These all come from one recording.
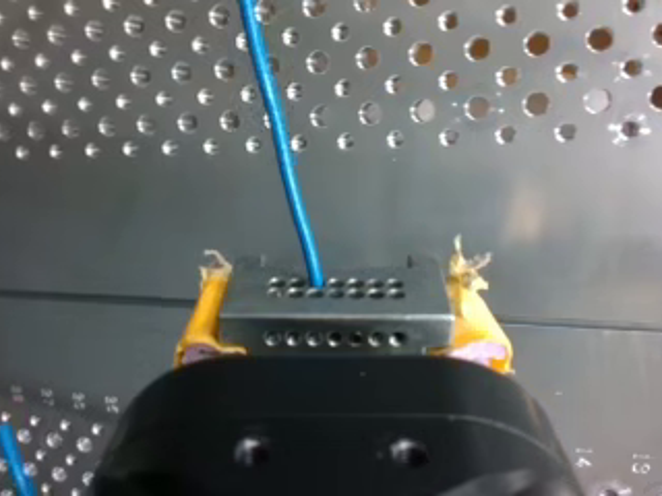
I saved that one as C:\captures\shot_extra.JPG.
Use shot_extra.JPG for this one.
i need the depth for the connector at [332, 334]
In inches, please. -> ~4.4 inches
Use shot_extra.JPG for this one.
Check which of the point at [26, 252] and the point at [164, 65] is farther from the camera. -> The point at [26, 252]
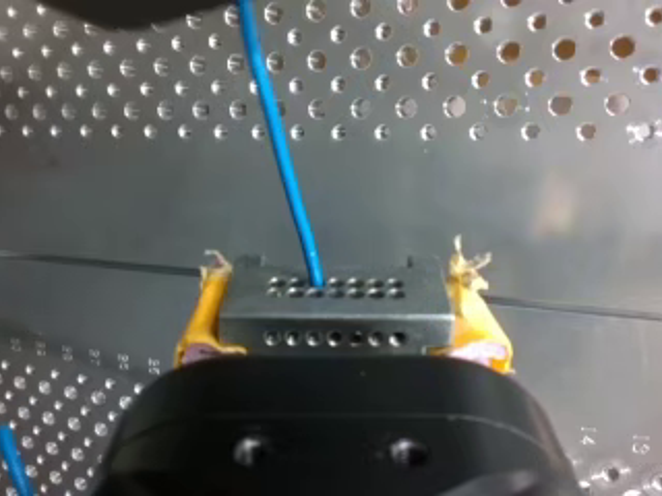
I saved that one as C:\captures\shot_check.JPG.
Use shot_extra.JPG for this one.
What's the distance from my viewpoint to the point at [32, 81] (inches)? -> ~11.2 inches
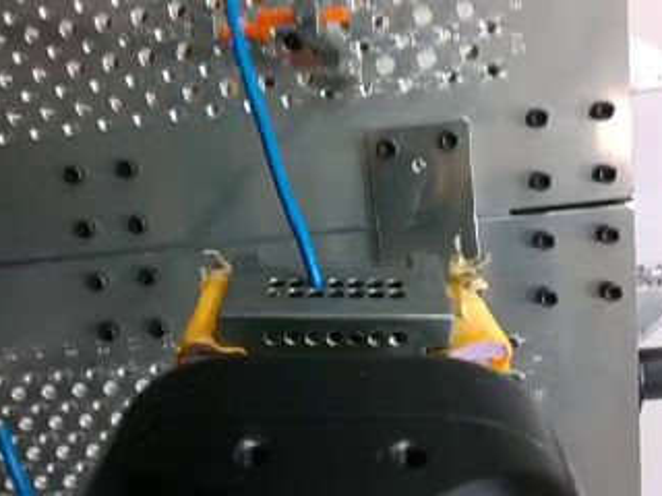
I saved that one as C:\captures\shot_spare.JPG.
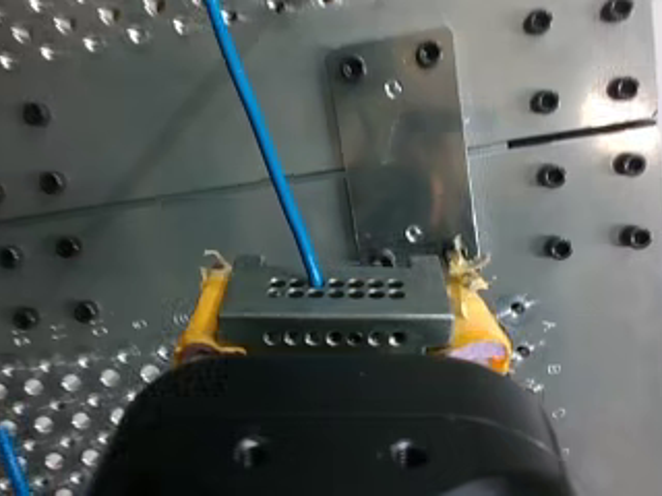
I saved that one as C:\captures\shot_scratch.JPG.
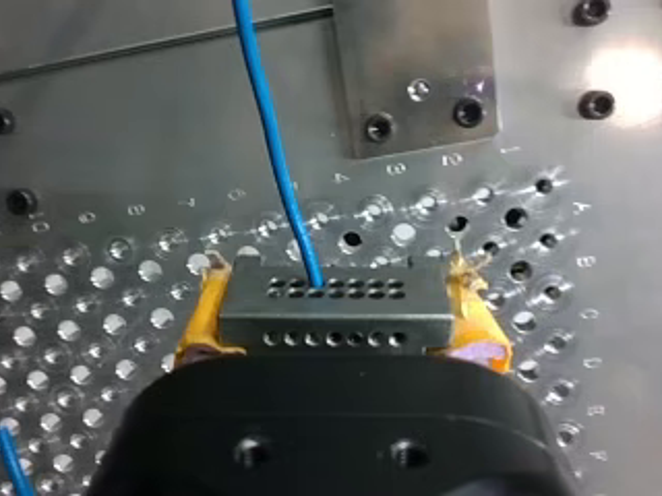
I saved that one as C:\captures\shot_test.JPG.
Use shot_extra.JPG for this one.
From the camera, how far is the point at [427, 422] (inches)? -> ~3.0 inches
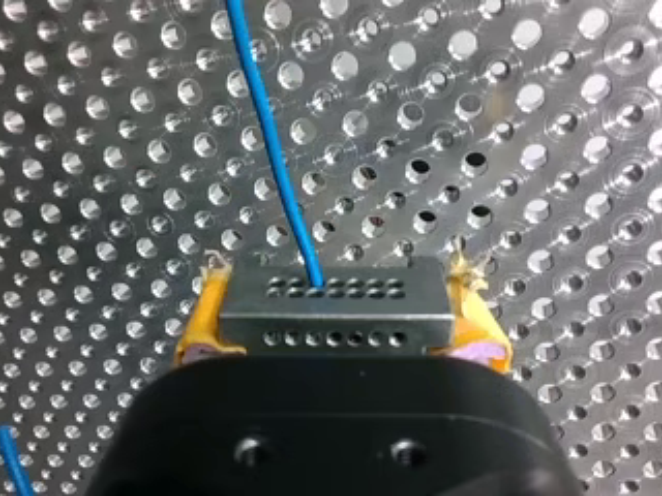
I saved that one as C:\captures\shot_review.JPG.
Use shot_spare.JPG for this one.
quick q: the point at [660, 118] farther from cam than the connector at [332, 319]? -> Yes
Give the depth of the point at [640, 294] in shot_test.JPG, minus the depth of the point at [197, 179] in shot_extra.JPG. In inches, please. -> -1.6 inches
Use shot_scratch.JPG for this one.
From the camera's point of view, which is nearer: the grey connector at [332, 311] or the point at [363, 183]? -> The grey connector at [332, 311]
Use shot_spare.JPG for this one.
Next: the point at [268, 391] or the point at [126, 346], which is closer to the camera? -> The point at [268, 391]
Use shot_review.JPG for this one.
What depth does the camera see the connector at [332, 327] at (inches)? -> ~4.4 inches
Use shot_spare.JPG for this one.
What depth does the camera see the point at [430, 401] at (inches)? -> ~3.1 inches
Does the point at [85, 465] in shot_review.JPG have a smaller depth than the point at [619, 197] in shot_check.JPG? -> No
